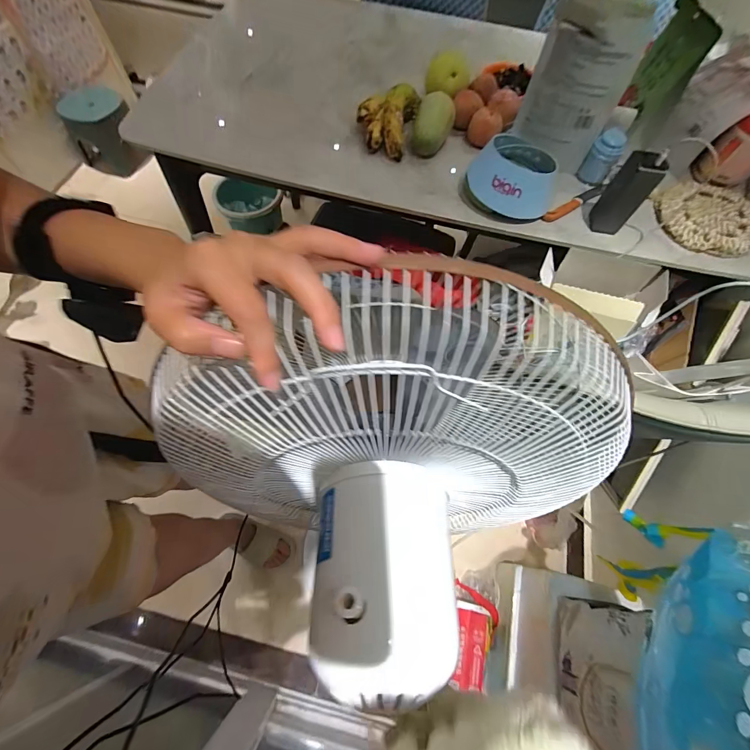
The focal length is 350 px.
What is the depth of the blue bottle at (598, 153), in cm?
71.1
